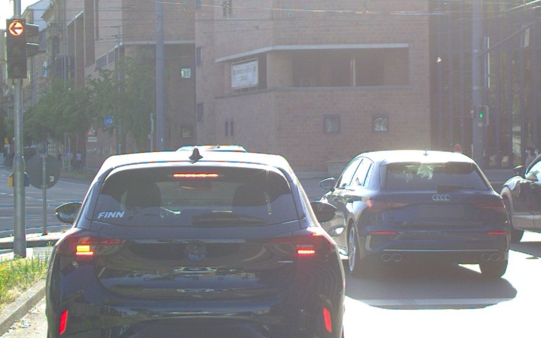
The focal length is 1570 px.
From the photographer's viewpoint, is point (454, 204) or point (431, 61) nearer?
point (454, 204)

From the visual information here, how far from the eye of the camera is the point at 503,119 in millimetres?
69932

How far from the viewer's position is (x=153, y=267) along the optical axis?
8453 mm

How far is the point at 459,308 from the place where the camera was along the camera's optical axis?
14611 mm

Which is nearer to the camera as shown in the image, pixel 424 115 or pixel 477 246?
pixel 477 246

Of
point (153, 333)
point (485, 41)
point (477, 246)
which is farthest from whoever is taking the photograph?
point (485, 41)

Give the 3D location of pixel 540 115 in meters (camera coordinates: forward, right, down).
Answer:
(76.01, 13.06, -2.57)

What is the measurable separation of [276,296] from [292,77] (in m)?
71.1

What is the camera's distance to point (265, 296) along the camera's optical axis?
847 cm

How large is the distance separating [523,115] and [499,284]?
59914 millimetres

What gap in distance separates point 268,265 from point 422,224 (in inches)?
329

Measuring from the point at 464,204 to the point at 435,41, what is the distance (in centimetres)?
6165

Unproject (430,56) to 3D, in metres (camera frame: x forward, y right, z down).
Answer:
(77.67, 7.91, -5.52)

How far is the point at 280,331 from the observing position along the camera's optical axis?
8.39 meters

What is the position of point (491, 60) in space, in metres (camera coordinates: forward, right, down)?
(69.73, 9.81, -4.77)

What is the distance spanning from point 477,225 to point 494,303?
6.02ft

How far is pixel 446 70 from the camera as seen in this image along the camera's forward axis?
257 ft

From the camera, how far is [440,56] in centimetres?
7767

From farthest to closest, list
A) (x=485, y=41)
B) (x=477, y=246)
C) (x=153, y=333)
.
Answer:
(x=485, y=41) > (x=477, y=246) > (x=153, y=333)

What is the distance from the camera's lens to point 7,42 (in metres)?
21.1

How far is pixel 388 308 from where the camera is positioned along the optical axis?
14576 millimetres

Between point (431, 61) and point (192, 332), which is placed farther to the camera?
point (431, 61)

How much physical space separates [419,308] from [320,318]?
6.18 m
